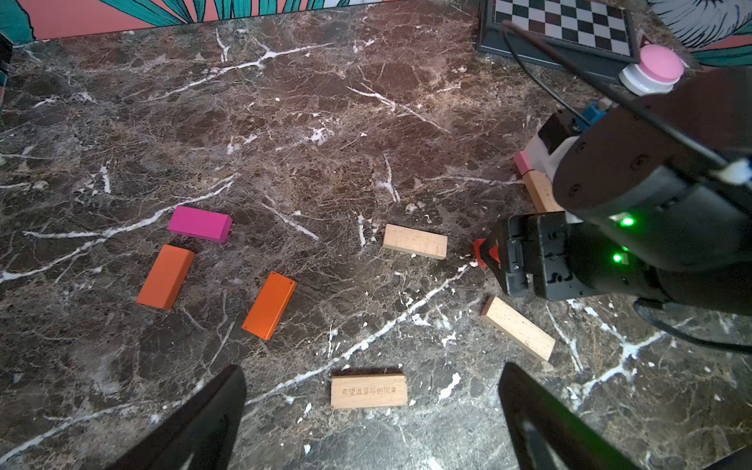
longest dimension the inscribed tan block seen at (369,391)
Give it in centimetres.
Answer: Approx. 7.4 centimetres.
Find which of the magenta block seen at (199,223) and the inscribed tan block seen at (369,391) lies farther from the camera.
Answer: The magenta block.
